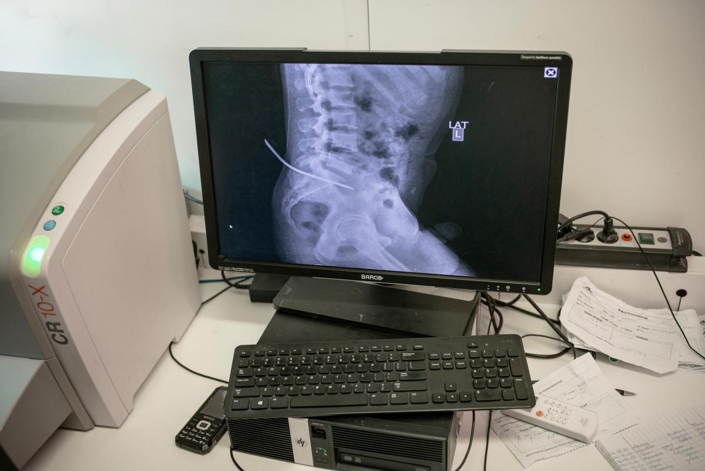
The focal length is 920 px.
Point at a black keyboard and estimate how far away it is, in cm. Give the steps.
Pixel: (379, 377)
Opposite edges: (229, 386), (527, 371)
Apparent span = √((527 − 229)² + (386 − 371)²) = 298 px
Physical span ≈ 42.5 cm
Distance from the camera = focal length × physical span ÷ apparent span = 920 × 42.5 ÷ 298 = 131.2 cm
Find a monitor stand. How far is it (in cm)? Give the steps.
Pixel: (363, 312)
Opposite edges: (277, 310), (473, 315)
Apparent span = √((473 − 277)² + (315 − 310)²) = 196 px
Physical span ≈ 30.8 cm
Distance from the camera = focal length × physical span ÷ apparent span = 920 × 30.8 ÷ 196 = 144.6 cm
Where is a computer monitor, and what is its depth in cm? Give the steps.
Pixel: (384, 164)
Opposite edges: (198, 147), (559, 175)
Apparent span = √((559 − 198)² + (175 − 147)²) = 362 px
Physical span ≈ 52.2 cm
Distance from the camera = focal length × physical span ÷ apparent span = 920 × 52.2 ÷ 362 = 132.7 cm
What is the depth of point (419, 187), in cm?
131.6
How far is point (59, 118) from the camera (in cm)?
136.4
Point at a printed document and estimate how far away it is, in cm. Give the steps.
Pixel: (628, 329)
Opposite edges: (563, 308), (704, 350)
Apparent span = √((704 − 563)² + (350 − 308)²) = 147 px
Physical span ≈ 23.5 cm
Distance from the camera = focal length × physical span ÷ apparent span = 920 × 23.5 ÷ 147 = 147.1 cm
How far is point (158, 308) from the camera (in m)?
1.47
